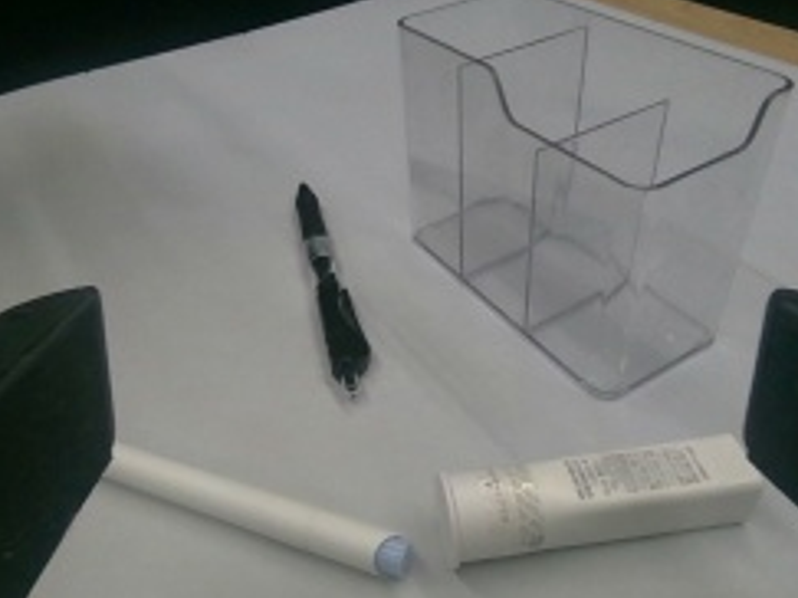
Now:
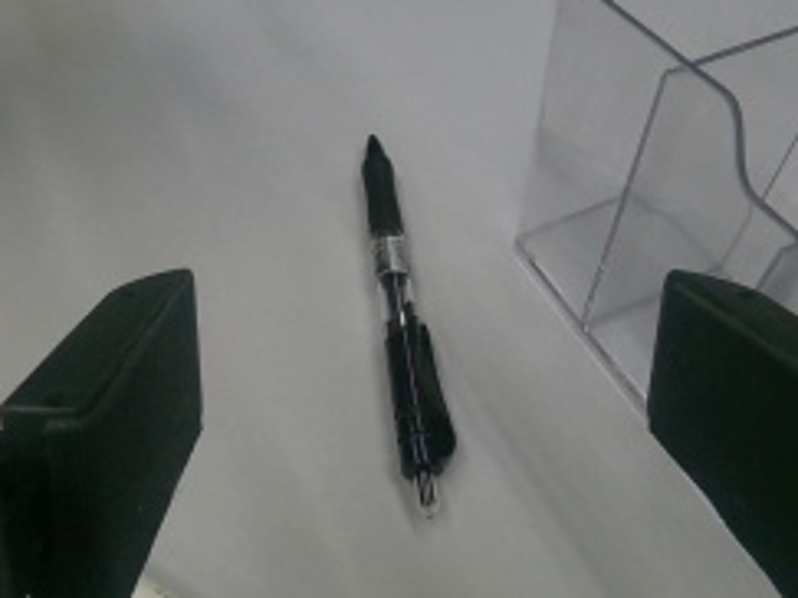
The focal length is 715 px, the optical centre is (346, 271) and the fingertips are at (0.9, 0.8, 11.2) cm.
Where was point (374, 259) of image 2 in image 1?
[307, 254]
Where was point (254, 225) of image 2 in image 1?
[214, 248]
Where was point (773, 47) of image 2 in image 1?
[532, 50]
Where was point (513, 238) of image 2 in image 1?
[410, 235]
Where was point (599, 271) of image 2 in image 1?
[461, 235]
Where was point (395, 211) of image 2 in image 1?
[321, 223]
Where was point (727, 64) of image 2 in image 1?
[502, 59]
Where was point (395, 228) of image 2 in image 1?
[321, 232]
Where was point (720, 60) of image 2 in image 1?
[497, 57]
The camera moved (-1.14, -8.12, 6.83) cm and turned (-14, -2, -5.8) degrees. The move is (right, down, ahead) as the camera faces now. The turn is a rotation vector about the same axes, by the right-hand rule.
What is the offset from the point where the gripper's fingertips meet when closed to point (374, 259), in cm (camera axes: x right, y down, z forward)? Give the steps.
In image 1: (307, 254)
Lens distortion: small
Corrected for the turn = (307, 254) rotated by (14, 2, 5.8) degrees = (342, 72)
Disparity in y = 72 - 259 = -187 px
Pixels from centre = 72 - 271 = -199 px
Depth = (focal length * move down - pixels from centre * move ahead) / disparity = (715 * (-8.12) - (-199) * 6.83) / (-187) = (-5805.8 - (-1359.17)) / (-187) = -4446.63 / (-187) = 23.8 cm
Right of the camera = (x - centre x) * depth / focal length = (374 - 346) * 23.8 / 715 = 0.9 cm
Down from the camera = (y - centre y) * depth / focal length = (259 - 271) * 23.8 / 715 = -0.4 cm
Offset = (right, down, depth) - fingertips = (0.9, -0.4, 23.8) - (0.9, 0.8, 11.2) = (0.0, -1.2, 12.6) cm
Between the fingers? no
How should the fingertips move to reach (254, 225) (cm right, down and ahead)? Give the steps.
In image 1: (214, 248)
Lens distortion: small
Corrected for the turn = (214, 248) rotated by (14, 2, 5.8) degrees = (247, 56)
Disparity in y = 56 - 225 = -169 px
Pixels from centre = 56 - 271 = -215 px
Depth = (focal length * move down - pixels from centre * move ahead) / disparity = (715 * (-8.12) - (-215) * 6.83) / (-169) = (-5805.8 - (-1468.45)) / (-169) = -4337.35 / (-169) = 25.7 cm
Right of the camera = (x - centre x) * depth / focal length = (254 - 346) * 25.7 / 715 = -3.3 cm
Down from the camera = (y - centre y) * depth / focal length = (225 - 271) * 25.7 / 715 = -1.7 cm
Offset = (right, down, depth) - fingertips = (-3.3, -1.7, 25.7) - (0.9, 0.8, 11.2) = (-4.2, -2.5, 14.5) cm
Between the fingers? no
